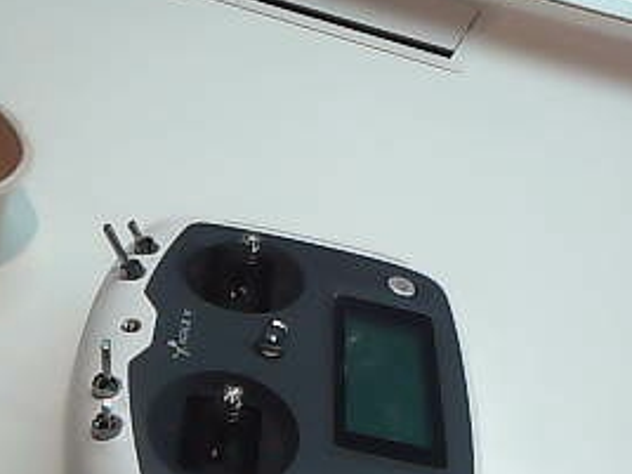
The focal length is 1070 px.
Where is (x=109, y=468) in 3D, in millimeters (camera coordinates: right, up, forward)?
(-69, -77, 353)

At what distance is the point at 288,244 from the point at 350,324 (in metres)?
0.05

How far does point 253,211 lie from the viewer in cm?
57.2

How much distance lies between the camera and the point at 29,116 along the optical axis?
0.61 m

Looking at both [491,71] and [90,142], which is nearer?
[90,142]

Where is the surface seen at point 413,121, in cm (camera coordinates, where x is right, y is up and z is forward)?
(6.1, 7.1, 66.8)

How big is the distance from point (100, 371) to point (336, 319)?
100 mm

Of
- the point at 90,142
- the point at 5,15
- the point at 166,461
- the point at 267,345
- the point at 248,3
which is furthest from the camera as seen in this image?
the point at 248,3

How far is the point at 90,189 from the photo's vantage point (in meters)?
0.57

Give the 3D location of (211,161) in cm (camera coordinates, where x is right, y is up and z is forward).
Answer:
(-5.9, 4.2, 60.3)

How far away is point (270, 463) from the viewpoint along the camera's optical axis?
14.45 inches

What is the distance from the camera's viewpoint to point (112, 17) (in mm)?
722

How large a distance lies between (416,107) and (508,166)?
0.08 meters

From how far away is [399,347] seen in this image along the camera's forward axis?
1.419 feet

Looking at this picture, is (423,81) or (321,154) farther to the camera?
(423,81)

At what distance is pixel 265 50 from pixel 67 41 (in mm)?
126

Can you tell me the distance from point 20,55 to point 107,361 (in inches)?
13.26

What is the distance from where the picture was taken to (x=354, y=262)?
0.47 metres

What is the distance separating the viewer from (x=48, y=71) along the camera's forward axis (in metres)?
0.66

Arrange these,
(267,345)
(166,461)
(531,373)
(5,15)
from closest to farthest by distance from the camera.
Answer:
(166,461) < (267,345) < (531,373) < (5,15)

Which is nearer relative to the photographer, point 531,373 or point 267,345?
point 267,345

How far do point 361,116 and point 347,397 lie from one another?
0.971 feet

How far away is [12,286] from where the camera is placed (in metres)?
0.50
